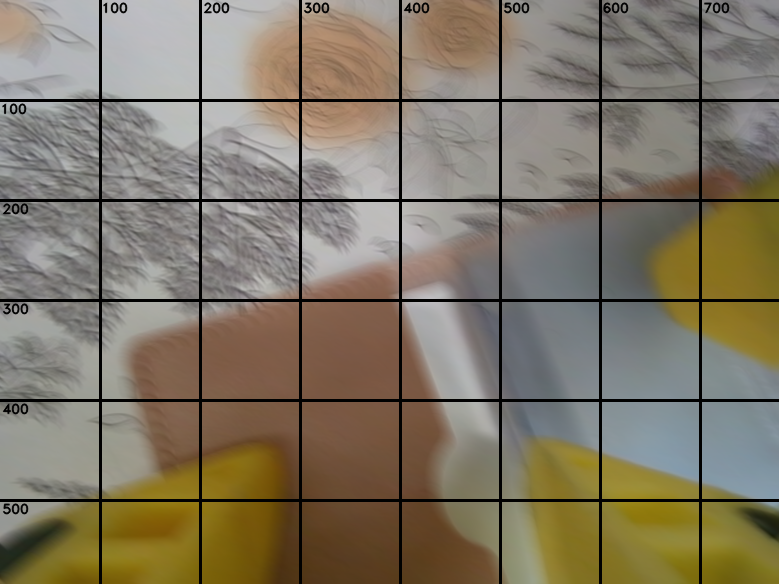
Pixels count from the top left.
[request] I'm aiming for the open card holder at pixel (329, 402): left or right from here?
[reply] left
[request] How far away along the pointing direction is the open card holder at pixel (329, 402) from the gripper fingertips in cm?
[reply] 1.4
